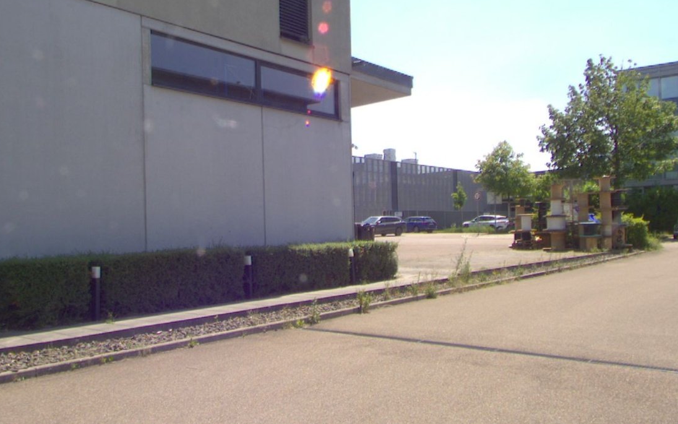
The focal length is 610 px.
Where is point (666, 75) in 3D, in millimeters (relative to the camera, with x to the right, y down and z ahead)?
(22192, -8910, 43872)

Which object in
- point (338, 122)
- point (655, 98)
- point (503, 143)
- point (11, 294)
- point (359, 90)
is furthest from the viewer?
point (503, 143)

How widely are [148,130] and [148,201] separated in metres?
1.18

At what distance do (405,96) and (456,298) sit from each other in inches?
289

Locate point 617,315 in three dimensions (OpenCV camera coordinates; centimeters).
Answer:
(417, 151, 959)

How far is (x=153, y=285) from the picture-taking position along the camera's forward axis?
892cm

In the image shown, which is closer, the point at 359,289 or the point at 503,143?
the point at 359,289

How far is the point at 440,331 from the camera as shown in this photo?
8303mm

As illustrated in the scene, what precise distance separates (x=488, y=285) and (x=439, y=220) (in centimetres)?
4983

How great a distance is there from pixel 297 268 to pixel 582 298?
17.4 ft

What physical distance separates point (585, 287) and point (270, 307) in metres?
7.62

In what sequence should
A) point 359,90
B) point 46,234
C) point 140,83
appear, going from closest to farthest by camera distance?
point 46,234, point 140,83, point 359,90

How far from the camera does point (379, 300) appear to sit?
11125mm

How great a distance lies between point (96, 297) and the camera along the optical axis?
821 cm

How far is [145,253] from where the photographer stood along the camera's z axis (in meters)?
8.80

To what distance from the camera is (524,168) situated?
159 ft

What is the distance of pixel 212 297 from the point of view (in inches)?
387

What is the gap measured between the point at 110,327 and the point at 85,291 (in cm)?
108

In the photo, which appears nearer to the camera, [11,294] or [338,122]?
[11,294]

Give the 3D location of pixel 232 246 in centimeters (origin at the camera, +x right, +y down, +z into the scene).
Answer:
(-185, 56, 1030)

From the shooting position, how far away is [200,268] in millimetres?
9629

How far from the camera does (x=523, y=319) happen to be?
30.6ft
